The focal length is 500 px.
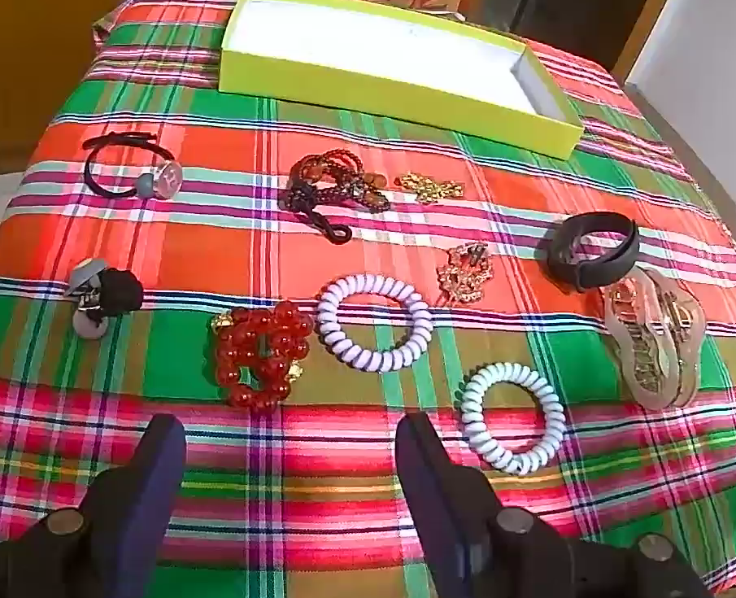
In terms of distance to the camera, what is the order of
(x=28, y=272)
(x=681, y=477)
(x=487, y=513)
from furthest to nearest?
1. (x=681, y=477)
2. (x=28, y=272)
3. (x=487, y=513)

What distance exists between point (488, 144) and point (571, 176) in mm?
73

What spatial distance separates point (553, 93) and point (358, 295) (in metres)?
0.291

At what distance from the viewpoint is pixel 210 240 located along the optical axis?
0.772 feet

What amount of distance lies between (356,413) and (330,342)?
33 millimetres

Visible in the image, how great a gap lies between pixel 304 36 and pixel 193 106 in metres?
0.151

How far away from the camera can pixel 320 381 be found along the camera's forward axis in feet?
0.679

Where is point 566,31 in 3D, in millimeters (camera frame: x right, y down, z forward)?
(922, -1161, 1872)

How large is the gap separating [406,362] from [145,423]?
11.3 cm

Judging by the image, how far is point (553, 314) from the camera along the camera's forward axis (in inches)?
10.56

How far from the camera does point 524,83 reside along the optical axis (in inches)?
17.24

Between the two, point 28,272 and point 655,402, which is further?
point 655,402

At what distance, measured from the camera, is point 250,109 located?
0.309 metres

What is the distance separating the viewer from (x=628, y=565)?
0.070m

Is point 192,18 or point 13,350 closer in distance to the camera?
point 13,350

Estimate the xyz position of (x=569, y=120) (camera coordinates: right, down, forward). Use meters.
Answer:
(0.169, -0.143, 0.369)

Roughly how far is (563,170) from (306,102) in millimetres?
205

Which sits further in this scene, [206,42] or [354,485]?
[206,42]

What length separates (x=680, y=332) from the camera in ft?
0.783

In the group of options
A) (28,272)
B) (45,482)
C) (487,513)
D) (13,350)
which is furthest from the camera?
(28,272)

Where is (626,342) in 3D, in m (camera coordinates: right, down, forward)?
(0.150, 0.025, 0.261)

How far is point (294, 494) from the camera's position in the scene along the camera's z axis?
0.577 feet

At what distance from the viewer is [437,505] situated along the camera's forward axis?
9.0 cm
